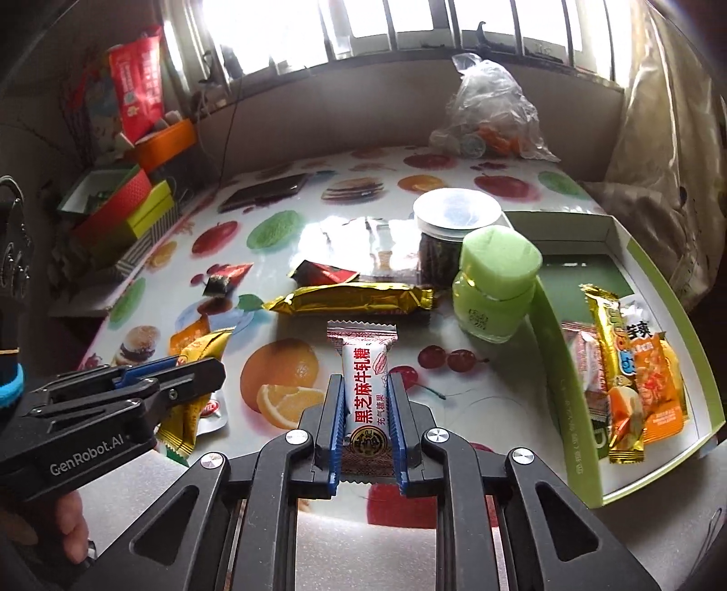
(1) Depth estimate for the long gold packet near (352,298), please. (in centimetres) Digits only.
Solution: 20.9
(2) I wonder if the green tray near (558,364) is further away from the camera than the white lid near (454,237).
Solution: No
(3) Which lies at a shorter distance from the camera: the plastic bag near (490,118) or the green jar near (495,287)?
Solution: green jar
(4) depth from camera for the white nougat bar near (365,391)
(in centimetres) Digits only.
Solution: 10.9
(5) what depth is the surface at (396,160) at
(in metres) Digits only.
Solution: 0.458
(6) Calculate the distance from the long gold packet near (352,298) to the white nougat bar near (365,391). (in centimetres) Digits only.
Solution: 10.9
